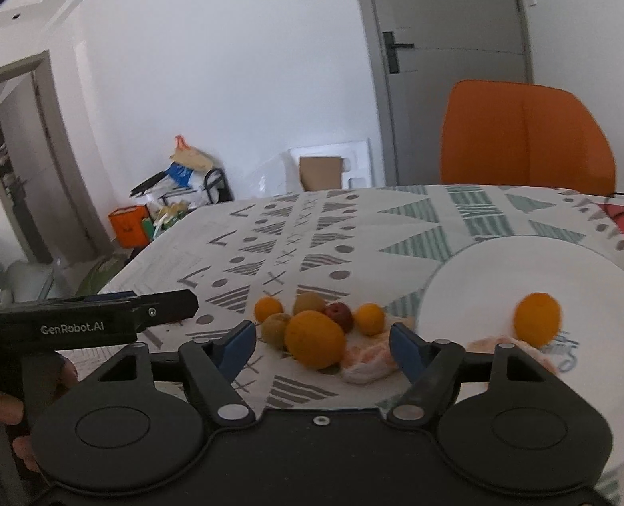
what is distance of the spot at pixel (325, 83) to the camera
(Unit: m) Its depth is about 1.392m.
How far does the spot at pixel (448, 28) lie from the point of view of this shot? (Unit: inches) Around 41.1in.
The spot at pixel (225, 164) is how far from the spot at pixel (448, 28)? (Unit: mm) That's roughly 1535mm.
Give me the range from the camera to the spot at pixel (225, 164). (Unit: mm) 1800mm or so.
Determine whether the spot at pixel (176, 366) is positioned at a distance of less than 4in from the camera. Yes.
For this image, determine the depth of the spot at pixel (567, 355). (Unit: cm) 14.2cm.
